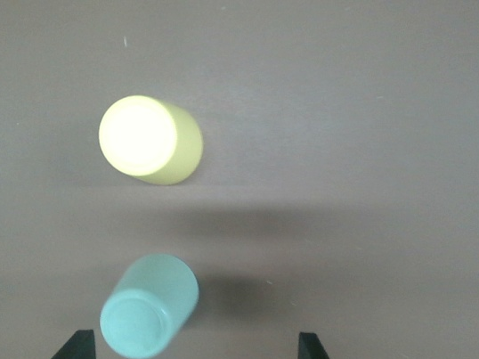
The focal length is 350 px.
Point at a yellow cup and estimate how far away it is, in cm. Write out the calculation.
Position in the image: (150, 138)
Endpoints: (138, 177), (163, 101)
Size in the image = sqrt((163 - 138)^2 + (177 - 101)^2) = 80 px
Actual size: about 5.7 cm
Depth = focal length * actual size / size in the image = 350 * 5.7 / 80 = 24.9 cm
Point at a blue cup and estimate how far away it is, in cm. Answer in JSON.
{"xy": [154, 297], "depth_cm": 25.8}
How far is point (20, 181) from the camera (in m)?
0.337
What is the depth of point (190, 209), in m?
0.332
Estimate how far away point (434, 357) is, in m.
0.338
